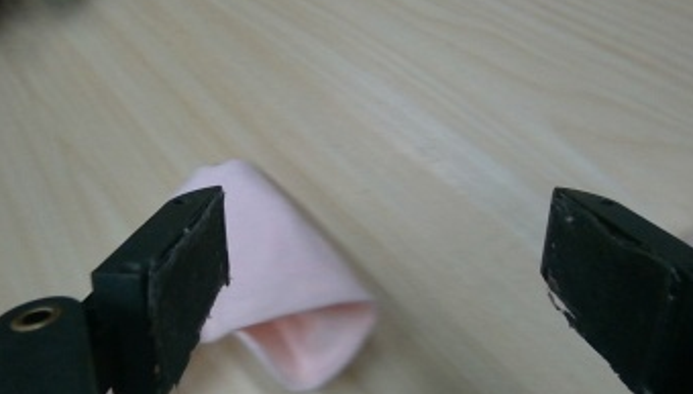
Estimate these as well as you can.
Q: Depth estimate for point column 588, row 47, please.
A: 209 millimetres
Q: How far off is point column 543, row 141 from whoever took this picture?
A: 192 millimetres
Q: In this image, is point column 19, row 119 over 390 millimetres away from the camera? Reply YES or NO.
A: NO
Q: Please compute the straight-line distance between point column 168, row 360 and point column 543, row 141.
A: 174 millimetres
Q: What distance is there between point column 19, row 119 and point column 292, row 286?
A: 215 millimetres
Q: depth from camera for point column 168, row 360
A: 69 millimetres
